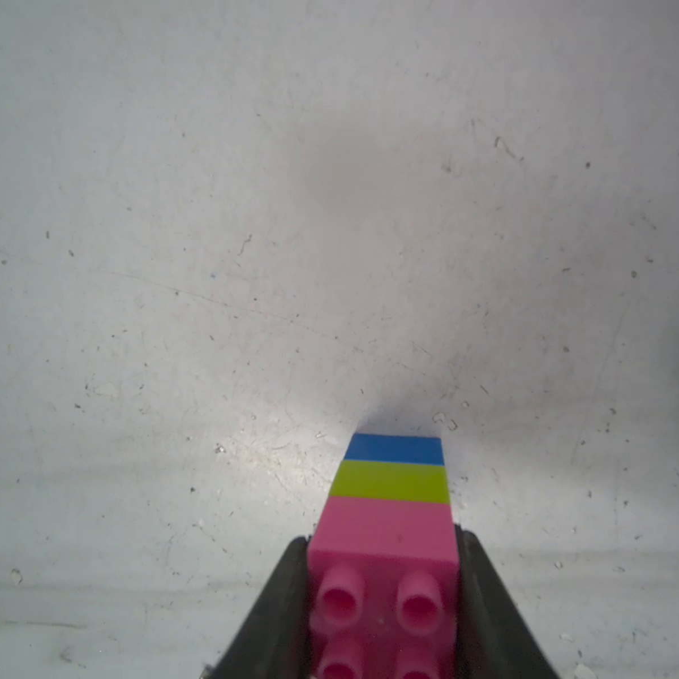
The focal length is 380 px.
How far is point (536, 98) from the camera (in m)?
0.114
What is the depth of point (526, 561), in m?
0.136
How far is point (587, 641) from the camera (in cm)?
13.8
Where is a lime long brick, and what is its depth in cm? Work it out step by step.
Location: (363, 479)
Endpoints: (335, 477), (447, 484)
Span in the image = √((447 - 335)² + (484 - 477)²) = 112 px
Physical span ≈ 3.3 cm
Depth = focal length × physical span / span in the image = 380 × 3.3 / 112 = 11.2 cm
